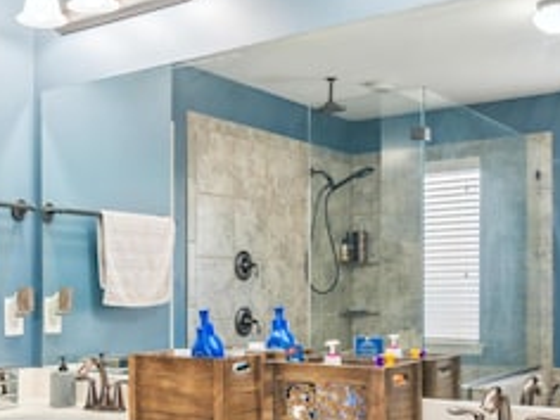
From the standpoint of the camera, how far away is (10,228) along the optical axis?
2649mm

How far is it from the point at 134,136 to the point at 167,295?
52 centimetres

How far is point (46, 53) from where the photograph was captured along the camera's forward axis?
2.78 m

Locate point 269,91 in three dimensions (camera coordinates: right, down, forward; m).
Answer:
(-0.04, -0.32, 2.31)

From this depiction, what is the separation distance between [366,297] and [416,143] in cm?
40

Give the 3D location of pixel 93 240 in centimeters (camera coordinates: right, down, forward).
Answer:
(-61, 10, 262)

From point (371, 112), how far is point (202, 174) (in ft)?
1.73

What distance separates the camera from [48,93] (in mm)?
2773

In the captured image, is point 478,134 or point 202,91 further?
point 202,91

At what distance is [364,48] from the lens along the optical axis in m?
2.16

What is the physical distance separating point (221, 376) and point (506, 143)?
2.86 ft

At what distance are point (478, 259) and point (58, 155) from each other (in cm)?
144

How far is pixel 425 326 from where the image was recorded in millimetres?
2054

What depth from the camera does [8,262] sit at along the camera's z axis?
263 centimetres

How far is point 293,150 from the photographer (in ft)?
7.41

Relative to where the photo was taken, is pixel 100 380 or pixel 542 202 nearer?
pixel 542 202

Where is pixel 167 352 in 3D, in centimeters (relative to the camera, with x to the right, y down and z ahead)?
(-33, 42, 235)

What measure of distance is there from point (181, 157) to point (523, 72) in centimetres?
97

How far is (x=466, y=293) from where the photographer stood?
202cm

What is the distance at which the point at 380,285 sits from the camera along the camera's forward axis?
2.12 m
